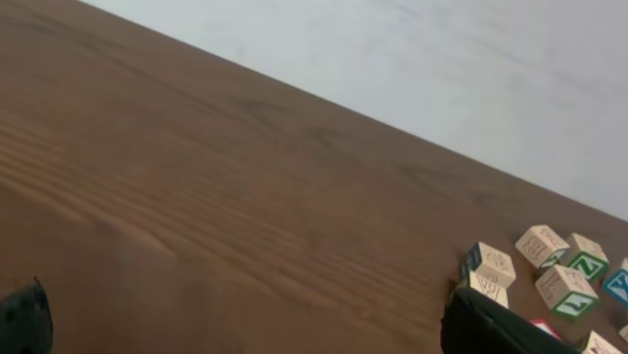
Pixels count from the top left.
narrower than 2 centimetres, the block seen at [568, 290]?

Nope.

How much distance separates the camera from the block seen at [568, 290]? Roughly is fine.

About 40 centimetres.

